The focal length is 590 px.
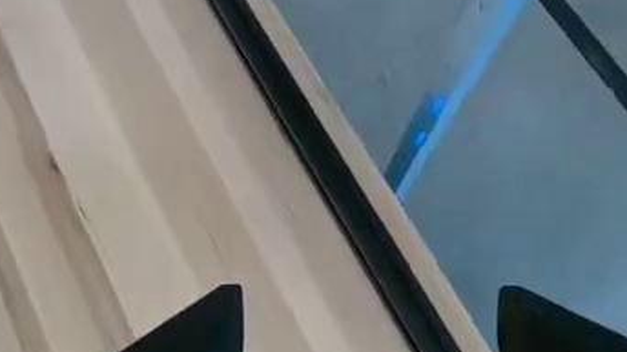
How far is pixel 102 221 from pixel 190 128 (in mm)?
85

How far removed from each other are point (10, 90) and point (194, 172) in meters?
0.137

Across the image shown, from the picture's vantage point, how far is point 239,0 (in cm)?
44.1

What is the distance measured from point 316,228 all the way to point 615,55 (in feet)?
4.945

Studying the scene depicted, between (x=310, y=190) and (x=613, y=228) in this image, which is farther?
(x=613, y=228)

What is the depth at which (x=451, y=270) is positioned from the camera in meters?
1.279

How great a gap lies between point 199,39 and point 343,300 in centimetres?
21.5

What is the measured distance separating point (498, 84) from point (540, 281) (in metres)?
0.519

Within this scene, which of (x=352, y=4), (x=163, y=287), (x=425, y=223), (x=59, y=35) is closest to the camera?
(x=163, y=287)

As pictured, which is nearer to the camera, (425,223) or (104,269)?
(104,269)

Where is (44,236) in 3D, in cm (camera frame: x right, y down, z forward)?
(-16.4, 3.7, 36.0)

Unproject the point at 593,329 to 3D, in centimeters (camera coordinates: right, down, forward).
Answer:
(4.0, 2.2, 8.3)

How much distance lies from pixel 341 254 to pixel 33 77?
0.790 feet

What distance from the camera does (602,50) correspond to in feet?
5.257

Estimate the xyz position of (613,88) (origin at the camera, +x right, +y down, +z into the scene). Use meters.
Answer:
(0.787, -0.228, 1.547)

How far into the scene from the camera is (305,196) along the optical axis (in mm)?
390

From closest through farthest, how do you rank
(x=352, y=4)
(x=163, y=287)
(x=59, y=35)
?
(x=163, y=287) → (x=59, y=35) → (x=352, y=4)

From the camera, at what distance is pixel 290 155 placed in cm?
40.2

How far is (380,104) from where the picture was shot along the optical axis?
4.760ft

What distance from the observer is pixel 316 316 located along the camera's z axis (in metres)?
0.356

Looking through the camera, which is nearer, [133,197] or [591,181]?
[133,197]

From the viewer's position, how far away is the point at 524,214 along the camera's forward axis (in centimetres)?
135.8

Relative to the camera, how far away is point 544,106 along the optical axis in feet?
4.916
